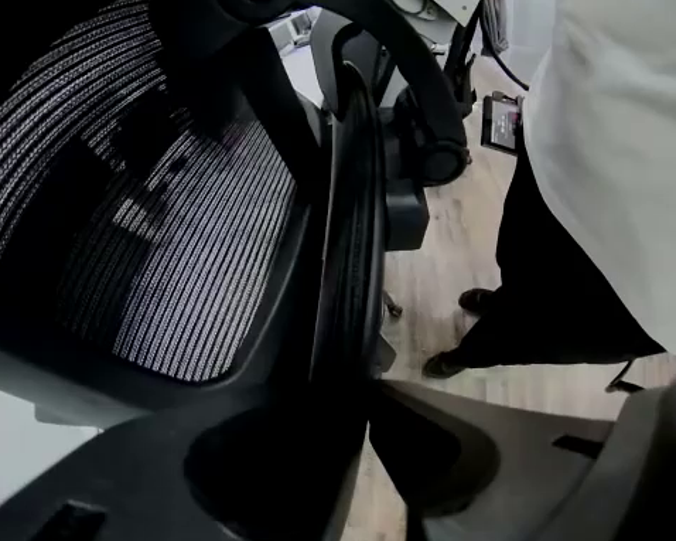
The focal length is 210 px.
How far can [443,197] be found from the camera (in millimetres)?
1415

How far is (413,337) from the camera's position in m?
1.107

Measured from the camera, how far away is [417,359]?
1.055m

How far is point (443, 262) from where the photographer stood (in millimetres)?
1230

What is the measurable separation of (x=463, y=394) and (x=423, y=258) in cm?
80.7

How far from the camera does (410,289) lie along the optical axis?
1226 millimetres

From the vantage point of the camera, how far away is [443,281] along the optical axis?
1.184 m

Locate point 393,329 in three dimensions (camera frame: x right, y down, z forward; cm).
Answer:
(31.6, 33.3, 116.2)

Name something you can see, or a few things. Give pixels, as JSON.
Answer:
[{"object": "grey mesh", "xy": [139, 237]}]

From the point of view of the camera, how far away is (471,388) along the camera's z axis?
2.970 ft

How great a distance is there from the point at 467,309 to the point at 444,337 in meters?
0.207

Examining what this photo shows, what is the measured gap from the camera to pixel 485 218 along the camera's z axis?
125.3cm

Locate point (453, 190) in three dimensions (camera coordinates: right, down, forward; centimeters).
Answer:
(85.1, -59.3, 141.7)

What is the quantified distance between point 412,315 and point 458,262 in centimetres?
43.7
